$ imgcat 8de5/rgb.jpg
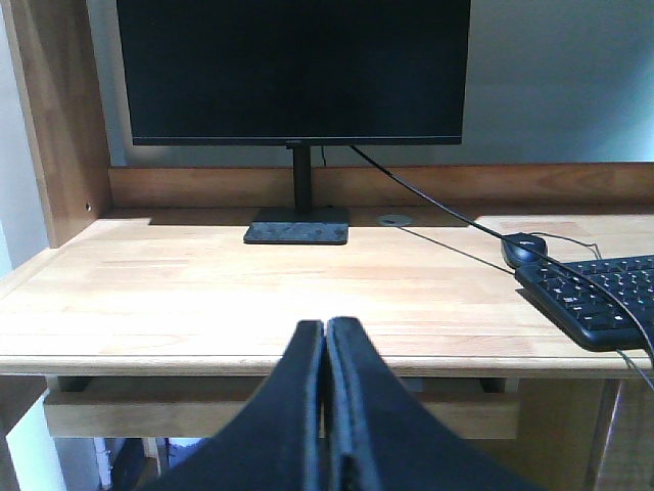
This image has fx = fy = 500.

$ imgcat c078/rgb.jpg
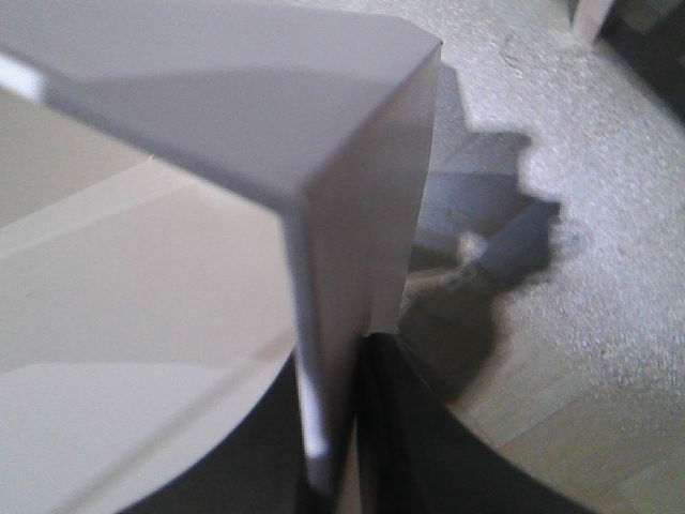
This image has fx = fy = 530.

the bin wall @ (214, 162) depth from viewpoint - 81 millimeters.
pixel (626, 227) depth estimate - 642 millimeters.
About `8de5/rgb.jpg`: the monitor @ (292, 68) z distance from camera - 791 millimeters.
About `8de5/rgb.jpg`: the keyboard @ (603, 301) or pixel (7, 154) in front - The keyboard @ (603, 301).
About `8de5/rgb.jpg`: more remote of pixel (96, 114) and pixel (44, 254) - Pixel (96, 114).
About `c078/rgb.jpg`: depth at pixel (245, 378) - 292 millimeters.
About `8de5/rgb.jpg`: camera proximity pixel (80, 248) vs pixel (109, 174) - Pixel (80, 248).
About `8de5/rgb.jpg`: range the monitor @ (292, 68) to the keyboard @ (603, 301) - 538 millimeters.
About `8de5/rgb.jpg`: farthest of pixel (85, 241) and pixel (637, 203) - Pixel (637, 203).
